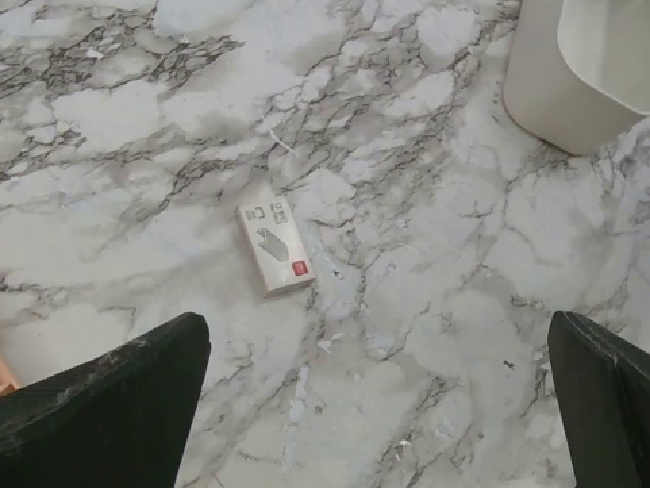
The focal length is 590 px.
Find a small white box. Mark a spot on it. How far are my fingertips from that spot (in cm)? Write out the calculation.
Where the fingertips would meet: at (380, 325), depth ≈ 14.9 cm
Small white box: at (266, 216), depth ≈ 34.5 cm
Forward = object depth - fingertip depth = 34.5 - 14.9 = 19.6 cm
Right of the fingertips ≈ -7.7 cm
Down from the fingertips ≈ -3.9 cm
Distance = sqrt(forward^2 + right^2 + down^2) = sqrt(19.6^2 + (-7.7)^2 + (-3.9)^2) = 21.4 cm
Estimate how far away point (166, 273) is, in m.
0.327
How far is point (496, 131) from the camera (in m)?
0.466
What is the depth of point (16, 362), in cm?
28.4
